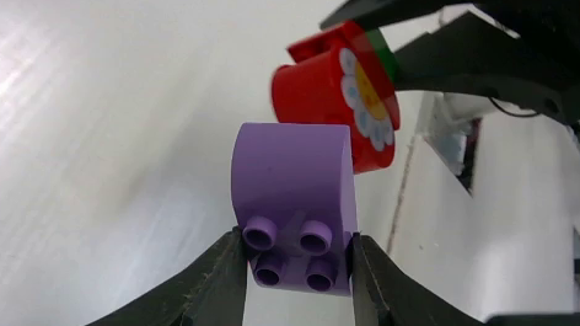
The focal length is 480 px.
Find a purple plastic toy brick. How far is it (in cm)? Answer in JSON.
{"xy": [293, 174], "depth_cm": 13.2}
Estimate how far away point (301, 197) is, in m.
0.134
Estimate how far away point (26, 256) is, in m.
0.235
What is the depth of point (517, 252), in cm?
68.2
